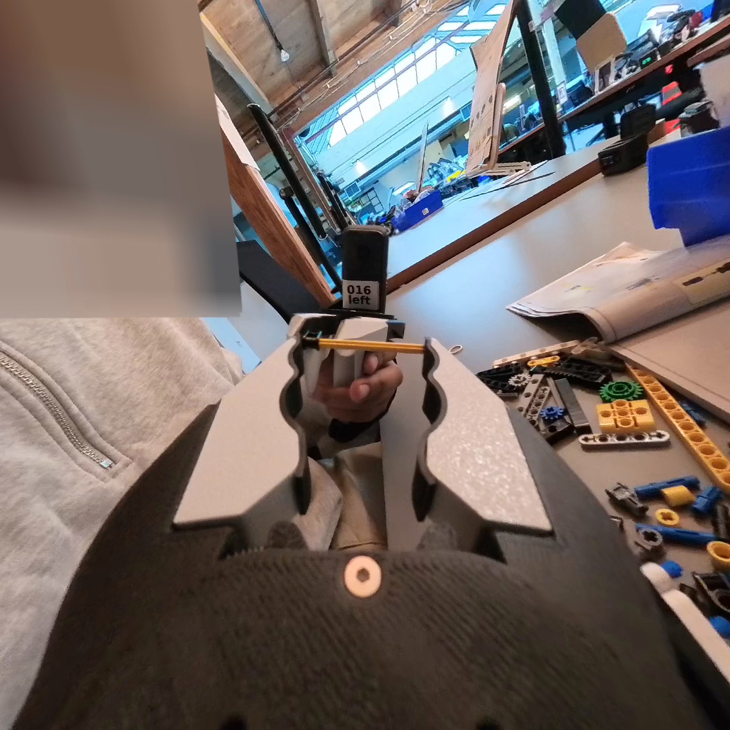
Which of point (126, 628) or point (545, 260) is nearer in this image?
point (126, 628)

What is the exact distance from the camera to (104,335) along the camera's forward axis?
0.731 feet

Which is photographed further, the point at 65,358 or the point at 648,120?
the point at 648,120

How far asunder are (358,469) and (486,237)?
2.325ft

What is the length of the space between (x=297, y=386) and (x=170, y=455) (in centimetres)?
4.2

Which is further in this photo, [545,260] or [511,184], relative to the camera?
[511,184]

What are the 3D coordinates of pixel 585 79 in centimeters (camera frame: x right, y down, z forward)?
(289.8, -375.8, 402.9)

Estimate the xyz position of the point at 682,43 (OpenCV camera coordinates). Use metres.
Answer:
(1.789, -1.813, 1.725)

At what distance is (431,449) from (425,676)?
43mm

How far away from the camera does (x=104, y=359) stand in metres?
0.213

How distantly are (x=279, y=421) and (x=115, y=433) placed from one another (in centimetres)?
17.6

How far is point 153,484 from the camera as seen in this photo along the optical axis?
69 mm

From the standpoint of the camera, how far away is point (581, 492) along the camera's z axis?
0.068 metres

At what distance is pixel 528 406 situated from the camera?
0.225 meters

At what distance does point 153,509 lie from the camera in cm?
6.4

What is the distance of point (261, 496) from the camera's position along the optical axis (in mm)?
65

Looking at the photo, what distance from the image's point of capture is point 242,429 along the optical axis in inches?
3.26
